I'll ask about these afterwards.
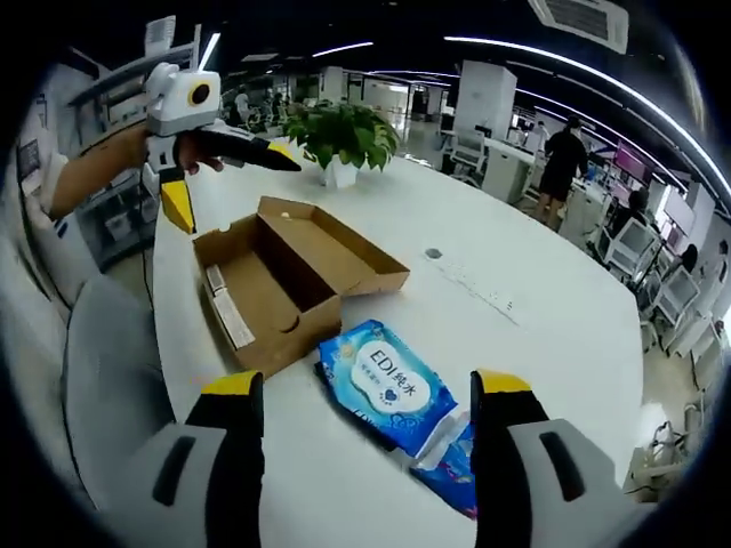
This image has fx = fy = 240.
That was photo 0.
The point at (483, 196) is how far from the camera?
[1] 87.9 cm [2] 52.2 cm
1
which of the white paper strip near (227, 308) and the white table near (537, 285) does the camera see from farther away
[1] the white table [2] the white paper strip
1
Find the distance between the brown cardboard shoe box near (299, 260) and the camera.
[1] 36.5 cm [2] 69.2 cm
1
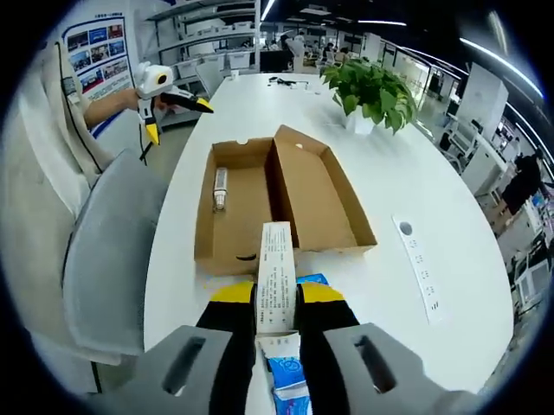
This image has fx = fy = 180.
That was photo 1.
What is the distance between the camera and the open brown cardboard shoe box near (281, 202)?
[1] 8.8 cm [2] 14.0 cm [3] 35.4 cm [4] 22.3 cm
3
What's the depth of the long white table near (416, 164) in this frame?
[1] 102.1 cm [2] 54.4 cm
2
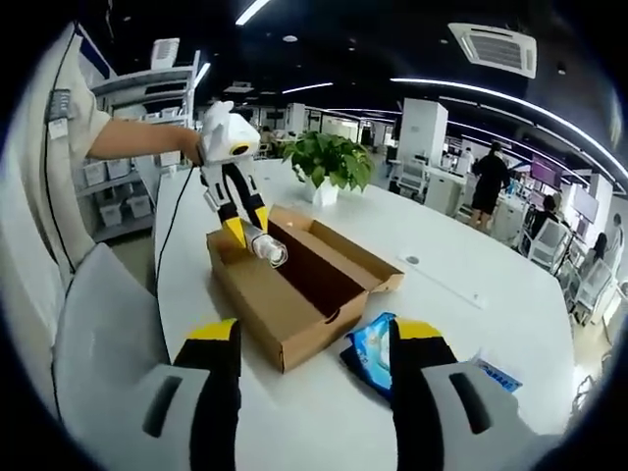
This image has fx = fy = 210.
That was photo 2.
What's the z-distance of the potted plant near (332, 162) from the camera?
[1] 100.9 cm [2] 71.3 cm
2
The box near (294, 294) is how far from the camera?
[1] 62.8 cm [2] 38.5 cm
2
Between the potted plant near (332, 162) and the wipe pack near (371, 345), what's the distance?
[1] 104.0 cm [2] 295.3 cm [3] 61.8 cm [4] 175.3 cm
3
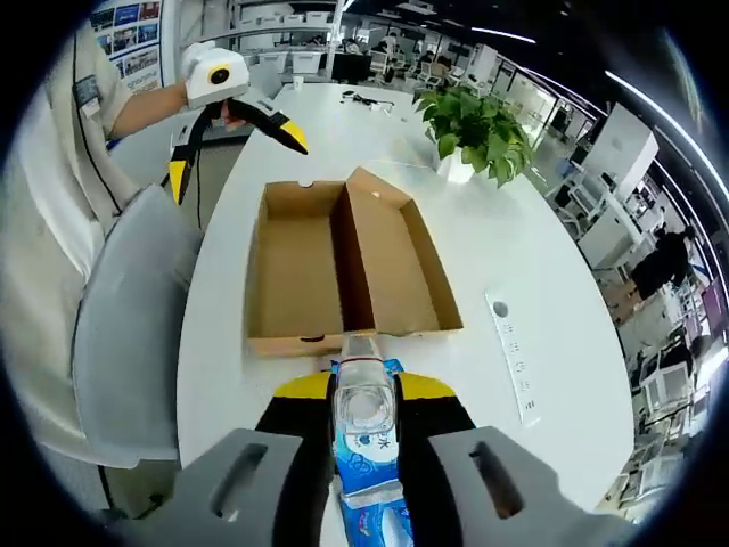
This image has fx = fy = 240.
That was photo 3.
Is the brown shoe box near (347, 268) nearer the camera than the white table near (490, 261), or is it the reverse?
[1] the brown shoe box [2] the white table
1
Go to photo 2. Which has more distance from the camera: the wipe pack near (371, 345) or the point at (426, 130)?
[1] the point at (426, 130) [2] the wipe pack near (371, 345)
1
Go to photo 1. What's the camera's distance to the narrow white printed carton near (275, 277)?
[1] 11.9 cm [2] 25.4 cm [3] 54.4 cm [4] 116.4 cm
1
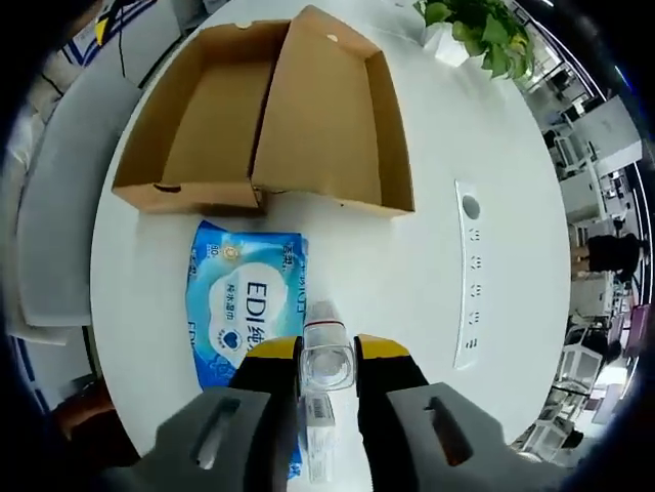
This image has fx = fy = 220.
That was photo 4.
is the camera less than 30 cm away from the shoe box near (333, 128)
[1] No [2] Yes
2
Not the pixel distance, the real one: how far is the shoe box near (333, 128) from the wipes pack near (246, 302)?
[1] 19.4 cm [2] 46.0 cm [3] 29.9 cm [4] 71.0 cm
1
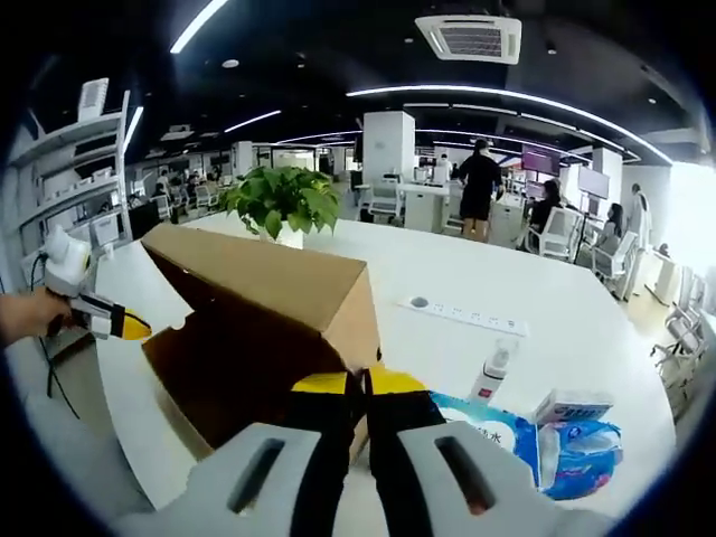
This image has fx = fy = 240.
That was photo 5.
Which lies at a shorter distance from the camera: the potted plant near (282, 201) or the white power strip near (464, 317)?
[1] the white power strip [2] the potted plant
1
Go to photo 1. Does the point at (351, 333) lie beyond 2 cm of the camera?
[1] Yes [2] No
1
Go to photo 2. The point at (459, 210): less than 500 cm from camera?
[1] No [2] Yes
2
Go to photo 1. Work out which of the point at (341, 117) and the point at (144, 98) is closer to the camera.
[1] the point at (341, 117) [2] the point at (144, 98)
2
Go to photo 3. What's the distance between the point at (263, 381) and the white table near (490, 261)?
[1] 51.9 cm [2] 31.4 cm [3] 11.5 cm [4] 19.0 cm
1
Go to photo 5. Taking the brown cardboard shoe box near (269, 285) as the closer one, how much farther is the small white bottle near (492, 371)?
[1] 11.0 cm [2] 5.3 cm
1
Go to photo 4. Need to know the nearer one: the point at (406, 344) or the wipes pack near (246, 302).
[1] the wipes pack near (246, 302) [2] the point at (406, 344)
1
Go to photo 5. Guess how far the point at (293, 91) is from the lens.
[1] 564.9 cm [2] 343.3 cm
2
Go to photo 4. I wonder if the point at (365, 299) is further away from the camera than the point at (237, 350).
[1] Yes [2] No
1
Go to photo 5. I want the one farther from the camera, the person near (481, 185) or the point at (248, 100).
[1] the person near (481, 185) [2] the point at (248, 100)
2
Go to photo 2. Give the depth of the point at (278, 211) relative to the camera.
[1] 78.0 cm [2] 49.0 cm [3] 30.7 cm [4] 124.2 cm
2
